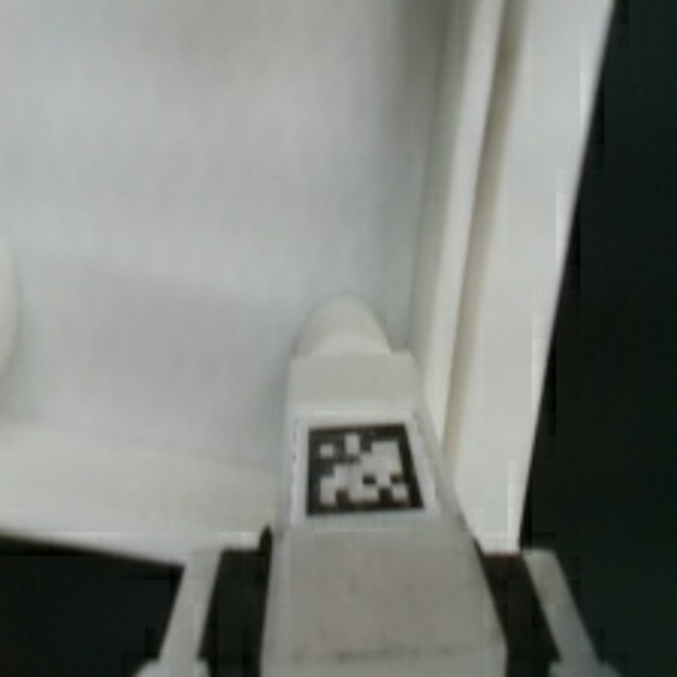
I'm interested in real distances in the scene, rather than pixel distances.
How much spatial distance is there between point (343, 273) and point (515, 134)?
0.054m

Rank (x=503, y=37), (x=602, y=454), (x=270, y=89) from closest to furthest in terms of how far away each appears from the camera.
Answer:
(x=503, y=37) → (x=270, y=89) → (x=602, y=454)

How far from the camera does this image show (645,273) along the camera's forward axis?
0.510 feet

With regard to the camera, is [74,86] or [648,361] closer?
[74,86]

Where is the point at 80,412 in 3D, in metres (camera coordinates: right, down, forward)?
(-0.081, 0.014, 0.148)

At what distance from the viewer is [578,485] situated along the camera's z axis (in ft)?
0.532

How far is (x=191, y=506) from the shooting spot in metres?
0.141

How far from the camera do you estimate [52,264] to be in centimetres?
14.2

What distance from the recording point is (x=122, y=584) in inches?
6.14

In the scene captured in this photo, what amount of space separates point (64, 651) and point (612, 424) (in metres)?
0.187

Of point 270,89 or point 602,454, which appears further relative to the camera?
point 602,454

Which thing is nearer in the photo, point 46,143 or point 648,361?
point 46,143

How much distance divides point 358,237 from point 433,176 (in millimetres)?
25

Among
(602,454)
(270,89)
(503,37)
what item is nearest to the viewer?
(503,37)

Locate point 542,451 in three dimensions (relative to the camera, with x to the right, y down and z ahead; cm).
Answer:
(6.6, 2.2, 16.0)

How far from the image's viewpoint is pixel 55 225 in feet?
0.460

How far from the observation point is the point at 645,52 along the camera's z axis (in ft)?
0.484

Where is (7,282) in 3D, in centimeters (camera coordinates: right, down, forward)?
(-9.8, -0.8, 14.0)

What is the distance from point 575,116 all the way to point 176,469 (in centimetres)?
12.5

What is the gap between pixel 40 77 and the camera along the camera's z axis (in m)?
0.135

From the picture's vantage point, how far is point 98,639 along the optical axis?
0.158 metres

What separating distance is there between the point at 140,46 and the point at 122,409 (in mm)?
61

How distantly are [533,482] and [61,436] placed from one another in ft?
0.496
